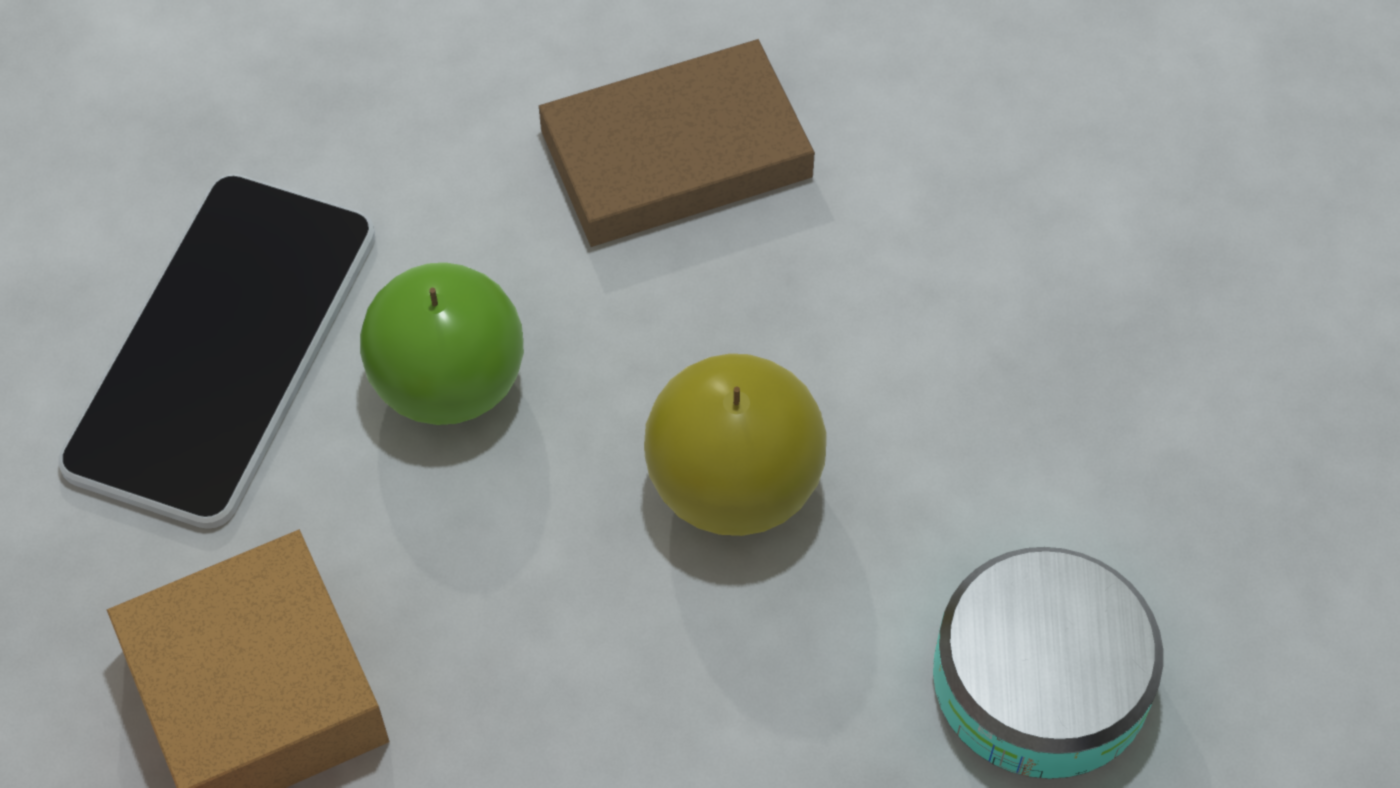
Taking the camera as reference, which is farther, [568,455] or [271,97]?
[271,97]

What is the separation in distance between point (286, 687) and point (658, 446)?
168mm

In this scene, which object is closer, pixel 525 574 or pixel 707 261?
pixel 525 574

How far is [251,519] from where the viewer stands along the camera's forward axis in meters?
0.97

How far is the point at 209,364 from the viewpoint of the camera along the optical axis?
99.3 centimetres

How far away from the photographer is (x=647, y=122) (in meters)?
1.04

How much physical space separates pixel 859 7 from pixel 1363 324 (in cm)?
27.0

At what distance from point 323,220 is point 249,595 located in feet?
0.64

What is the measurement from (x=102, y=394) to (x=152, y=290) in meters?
0.05

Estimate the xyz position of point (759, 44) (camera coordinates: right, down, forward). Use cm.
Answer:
(2.6, -15.6, 106.2)

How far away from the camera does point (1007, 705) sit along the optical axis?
88.8cm

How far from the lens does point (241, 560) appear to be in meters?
0.92

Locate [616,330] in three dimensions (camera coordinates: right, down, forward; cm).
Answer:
(-3.5, -2.7, 101.1)

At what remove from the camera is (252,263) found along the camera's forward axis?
1018mm

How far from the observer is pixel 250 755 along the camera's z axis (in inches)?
34.51

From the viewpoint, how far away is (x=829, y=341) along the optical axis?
100.8 cm
